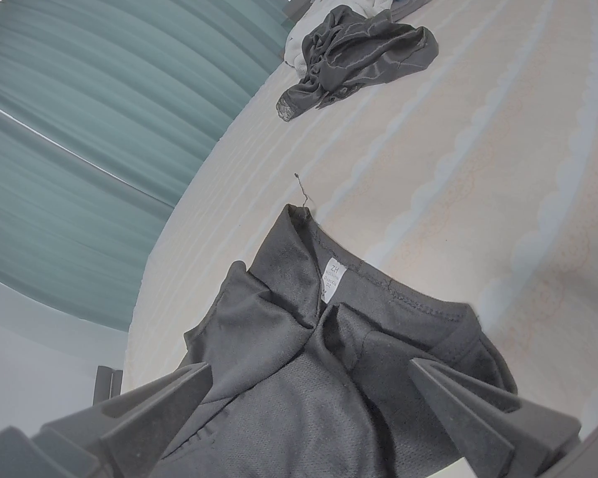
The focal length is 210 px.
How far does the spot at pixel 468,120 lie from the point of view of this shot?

0.132 meters

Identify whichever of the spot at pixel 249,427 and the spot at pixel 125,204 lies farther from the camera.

the spot at pixel 125,204

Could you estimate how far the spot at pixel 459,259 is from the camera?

0.102 meters

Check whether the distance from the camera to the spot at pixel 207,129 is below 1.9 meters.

yes

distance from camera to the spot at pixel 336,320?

0.134 meters

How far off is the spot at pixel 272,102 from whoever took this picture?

0.612 meters

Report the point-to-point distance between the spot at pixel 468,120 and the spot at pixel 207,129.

1.638 meters

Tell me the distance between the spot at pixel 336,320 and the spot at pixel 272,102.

0.684 meters

